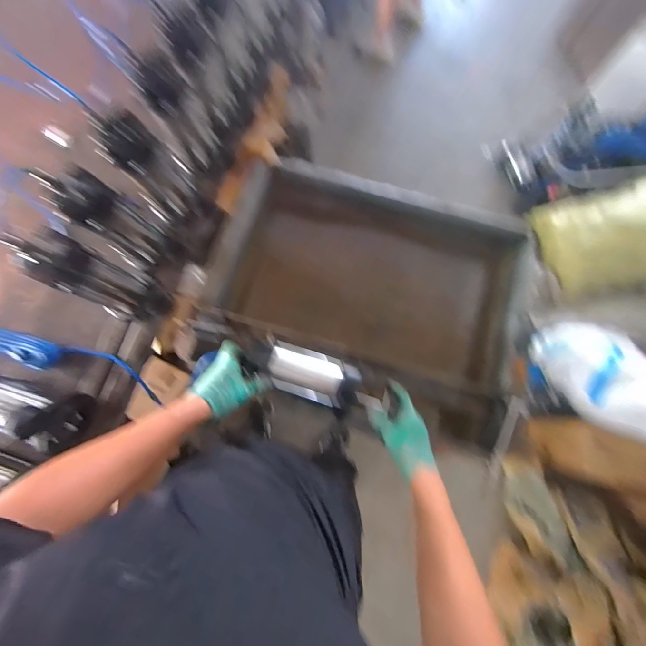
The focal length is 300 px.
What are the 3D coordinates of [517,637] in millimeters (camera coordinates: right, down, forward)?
(668, 1082, 1030)

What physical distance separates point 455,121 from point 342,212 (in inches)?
77.43

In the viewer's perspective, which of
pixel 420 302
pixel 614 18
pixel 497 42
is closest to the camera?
pixel 420 302

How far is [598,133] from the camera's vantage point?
1389 millimetres

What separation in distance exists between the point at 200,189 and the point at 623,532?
6.147 feet

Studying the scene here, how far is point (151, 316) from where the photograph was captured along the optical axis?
2.211 ft

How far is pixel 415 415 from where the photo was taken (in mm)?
527

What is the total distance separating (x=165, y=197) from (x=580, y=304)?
1626 millimetres

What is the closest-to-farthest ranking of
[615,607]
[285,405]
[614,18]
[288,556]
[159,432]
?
[288,556] → [159,432] → [285,405] → [615,607] → [614,18]

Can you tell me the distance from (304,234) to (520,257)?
22.54 inches

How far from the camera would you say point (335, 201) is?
808 mm

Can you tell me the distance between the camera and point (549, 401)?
118.5 cm

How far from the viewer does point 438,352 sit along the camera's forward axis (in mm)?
896

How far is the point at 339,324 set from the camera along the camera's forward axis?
0.862m

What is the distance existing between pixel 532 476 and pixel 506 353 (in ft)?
2.753

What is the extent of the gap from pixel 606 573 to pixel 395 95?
111.20 inches

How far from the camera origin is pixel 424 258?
854mm

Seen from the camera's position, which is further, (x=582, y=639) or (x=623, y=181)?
(x=623, y=181)

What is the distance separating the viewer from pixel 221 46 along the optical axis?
68.1 cm

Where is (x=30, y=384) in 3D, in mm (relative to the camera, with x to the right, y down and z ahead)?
(-615, 129, 629)

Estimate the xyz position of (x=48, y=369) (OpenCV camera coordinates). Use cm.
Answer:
(-59.2, 10.1, 64.5)

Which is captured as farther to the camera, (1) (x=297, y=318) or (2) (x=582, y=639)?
(2) (x=582, y=639)

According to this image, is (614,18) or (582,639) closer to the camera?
(582,639)
